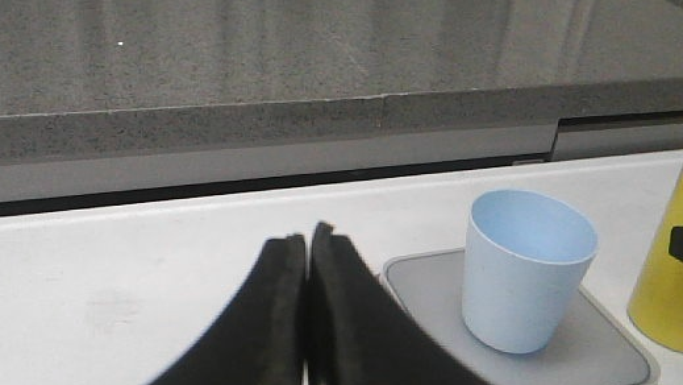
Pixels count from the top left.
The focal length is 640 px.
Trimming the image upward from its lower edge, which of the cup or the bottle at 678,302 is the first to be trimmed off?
The bottle
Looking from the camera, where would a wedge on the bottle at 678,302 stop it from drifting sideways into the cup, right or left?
Left
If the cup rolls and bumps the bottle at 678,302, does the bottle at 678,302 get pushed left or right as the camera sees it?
Right
